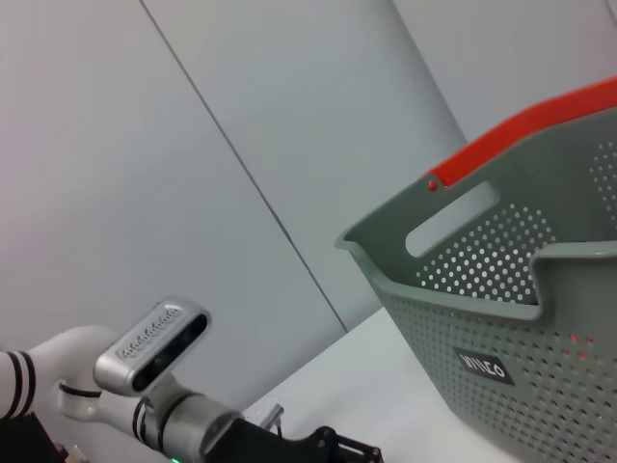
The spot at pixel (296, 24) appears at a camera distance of 34 inches.
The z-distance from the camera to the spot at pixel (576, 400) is 13 inches.
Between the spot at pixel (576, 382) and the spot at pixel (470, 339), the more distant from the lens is the spot at pixel (470, 339).
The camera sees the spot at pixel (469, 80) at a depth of 32 inches.
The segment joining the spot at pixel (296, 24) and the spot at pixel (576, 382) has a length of 28 inches.
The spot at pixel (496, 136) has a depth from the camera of 24 inches.
